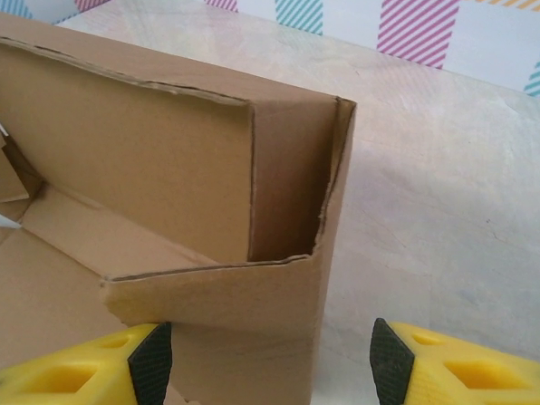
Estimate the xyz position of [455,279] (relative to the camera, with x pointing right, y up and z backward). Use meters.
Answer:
(0.131, -0.055, -0.252)

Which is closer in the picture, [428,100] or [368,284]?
[368,284]

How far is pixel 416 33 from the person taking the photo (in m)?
0.414

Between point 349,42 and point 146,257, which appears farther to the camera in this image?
point 349,42

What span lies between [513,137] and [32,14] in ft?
2.702

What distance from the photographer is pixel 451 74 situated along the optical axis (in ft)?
1.348

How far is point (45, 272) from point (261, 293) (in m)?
0.266

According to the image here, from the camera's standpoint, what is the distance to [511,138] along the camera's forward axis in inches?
13.19

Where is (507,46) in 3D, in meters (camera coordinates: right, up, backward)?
(0.239, 0.156, -0.360)

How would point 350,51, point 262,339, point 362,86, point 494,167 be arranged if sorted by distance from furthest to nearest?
point 350,51, point 362,86, point 494,167, point 262,339

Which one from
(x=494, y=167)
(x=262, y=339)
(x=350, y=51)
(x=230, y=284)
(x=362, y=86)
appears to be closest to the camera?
(x=230, y=284)

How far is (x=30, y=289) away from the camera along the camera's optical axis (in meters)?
0.270

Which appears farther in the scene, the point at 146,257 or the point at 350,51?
the point at 350,51

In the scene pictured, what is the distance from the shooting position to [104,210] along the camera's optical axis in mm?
289

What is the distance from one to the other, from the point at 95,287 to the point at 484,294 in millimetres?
279

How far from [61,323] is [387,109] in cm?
35.8

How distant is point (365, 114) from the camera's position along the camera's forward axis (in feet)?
1.257

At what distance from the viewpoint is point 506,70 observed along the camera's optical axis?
37.3 cm

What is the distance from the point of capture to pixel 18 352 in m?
0.236

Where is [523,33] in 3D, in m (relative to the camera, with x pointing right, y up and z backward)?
(0.243, 0.162, -0.345)

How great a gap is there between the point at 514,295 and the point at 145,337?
0.253 m

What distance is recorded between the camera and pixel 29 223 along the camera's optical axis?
0.311m

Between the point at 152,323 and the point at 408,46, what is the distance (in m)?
0.450
